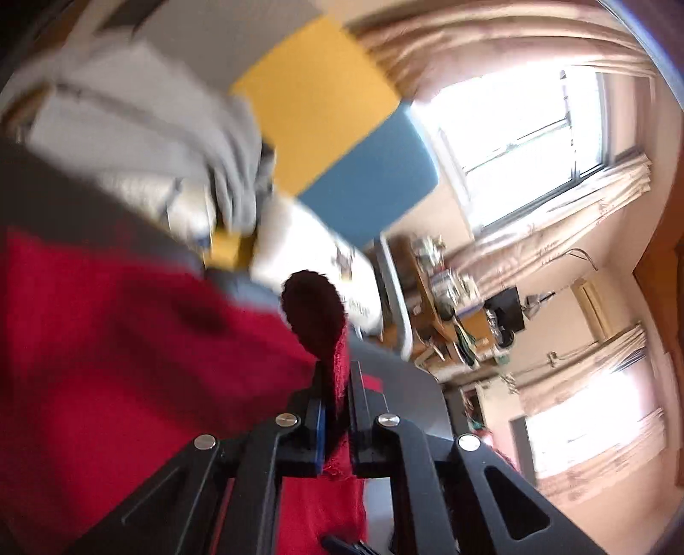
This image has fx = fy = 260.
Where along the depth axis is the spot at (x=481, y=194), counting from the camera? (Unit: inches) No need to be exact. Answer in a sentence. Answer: Seen from the camera, the spot at (x=481, y=194) lies at a depth of 52 inches.
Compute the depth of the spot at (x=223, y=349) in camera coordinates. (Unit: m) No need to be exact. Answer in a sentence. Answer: The depth of the spot at (x=223, y=349) is 0.22 metres.
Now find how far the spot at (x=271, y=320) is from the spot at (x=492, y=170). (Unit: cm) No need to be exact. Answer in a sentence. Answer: A straight line from the spot at (x=492, y=170) to the spot at (x=271, y=320) would be 152 centimetres long.
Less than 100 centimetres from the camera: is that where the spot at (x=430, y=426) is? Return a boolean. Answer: True
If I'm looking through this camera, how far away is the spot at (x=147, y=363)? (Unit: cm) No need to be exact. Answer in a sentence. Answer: The estimated depth of the spot at (x=147, y=363) from the camera is 16 centimetres.
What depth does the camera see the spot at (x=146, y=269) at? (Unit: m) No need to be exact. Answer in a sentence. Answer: The spot at (x=146, y=269) lies at roughly 0.18 metres from the camera.
